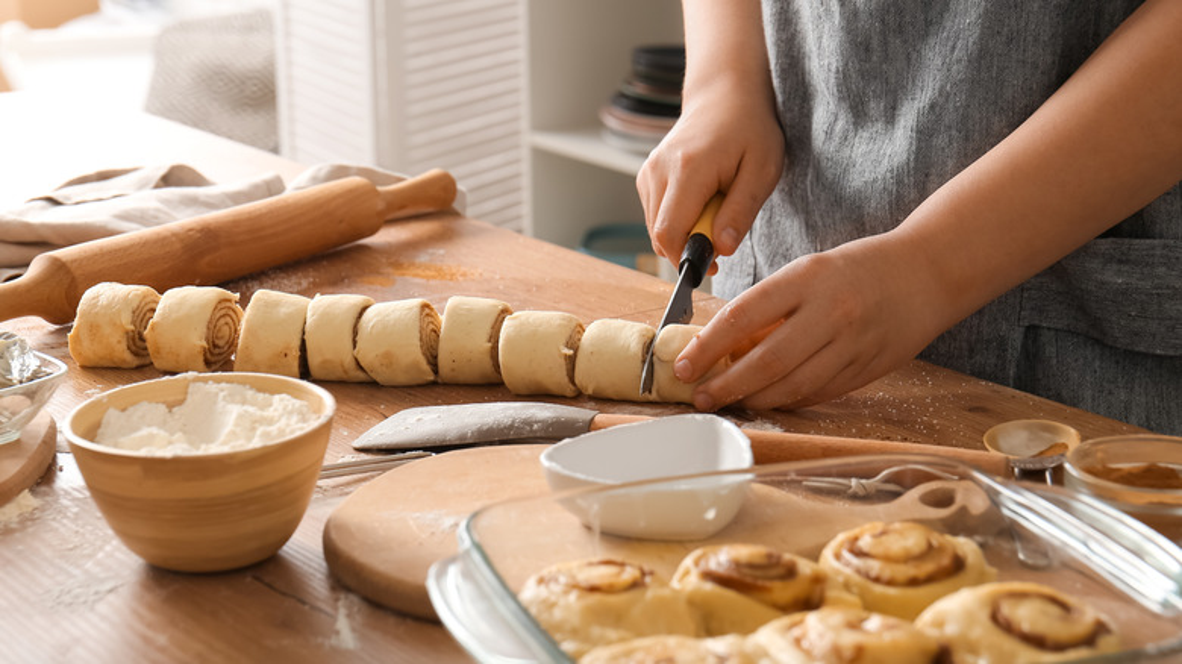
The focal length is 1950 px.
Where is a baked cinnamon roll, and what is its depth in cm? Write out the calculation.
Location: (752, 585)
Edge pixels: (672, 584), (856, 599)
Apparent size = √((856 - 672)² + (599 - 584)²) = 185 px
True size ≈ 7.7 cm
Distance = focal length · true size / apparent size = 1950 · 7.7 / 185 = 81.2 cm
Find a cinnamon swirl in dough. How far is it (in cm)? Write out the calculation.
Location: (605, 604)
Edge pixels: (519, 598), (693, 613)
Apparent size = √((693 - 519)² + (613 - 598)²) = 175 px
True size ≈ 7.1 cm
Distance = focal length · true size / apparent size = 1950 · 7.1 / 175 = 79.1 cm
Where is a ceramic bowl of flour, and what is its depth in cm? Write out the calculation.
Location: (203, 464)
Edge pixels: (82, 473), (322, 455)
Apparent size = √((322 - 82)² + (473 - 455)²) = 241 px
True size ≈ 11.5 cm
Distance = focal length · true size / apparent size = 1950 · 11.5 / 241 = 93.0 cm
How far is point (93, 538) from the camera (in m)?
0.993
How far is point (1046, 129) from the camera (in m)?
1.122
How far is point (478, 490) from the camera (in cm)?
101.2
